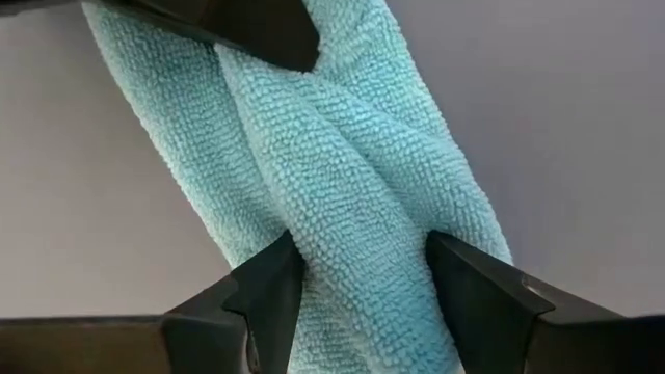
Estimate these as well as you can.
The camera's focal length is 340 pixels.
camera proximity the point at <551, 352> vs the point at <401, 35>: The point at <551, 352>
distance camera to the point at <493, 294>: 7 cm
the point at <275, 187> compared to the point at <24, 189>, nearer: The point at <275, 187>
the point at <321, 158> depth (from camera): 9 cm
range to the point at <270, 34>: 9 cm
